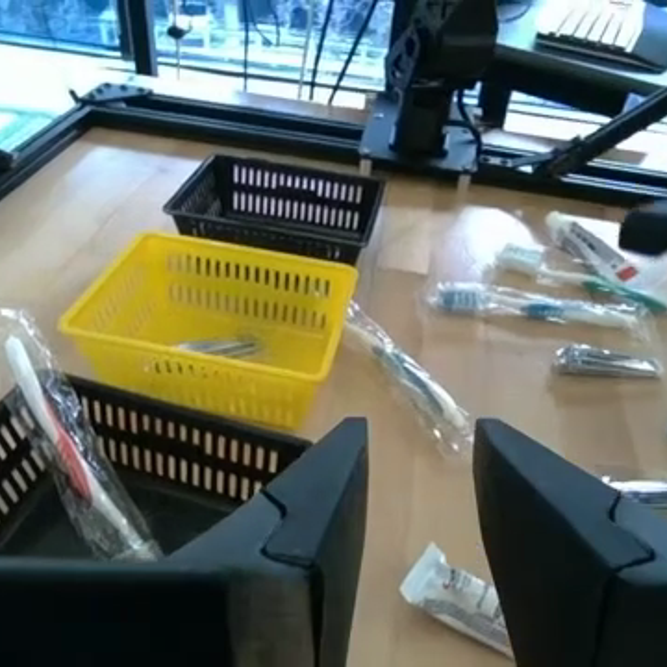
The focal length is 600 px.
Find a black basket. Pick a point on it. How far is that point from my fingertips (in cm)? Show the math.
Where the fingertips would meet: at (418, 444), depth ≈ 11.0 cm
Black basket: at (249, 202), depth ≈ 53.3 cm
Ahead = object depth − fingertip depth = 53.3 − 11.0 = 42.3 cm
Right of the fingertips ≈ -11.1 cm
Down from the fingertips ≈ -14.0 cm
Total distance = √(ahead² + right² + down²) = √(42.3² + (-11.1)² + (-14.0)²) = 45.9 cm
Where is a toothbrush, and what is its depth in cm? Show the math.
Position in the image: (462, 297)
Edges: (432, 296), (630, 312)
Apparent size = √((630 − 432)² + (312 − 296)²) = 199 px
Actual size ≈ 16.3 cm
Distance = focal length × actual size / apparent size = 600 × 16.3 / 199 = 49.1 cm
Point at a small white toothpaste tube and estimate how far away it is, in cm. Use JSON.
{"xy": [441, 590], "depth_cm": 27.5}
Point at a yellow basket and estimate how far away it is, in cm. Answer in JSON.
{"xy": [186, 289], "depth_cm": 42.3}
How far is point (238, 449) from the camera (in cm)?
29.6
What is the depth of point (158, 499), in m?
0.313
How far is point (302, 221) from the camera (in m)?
0.533
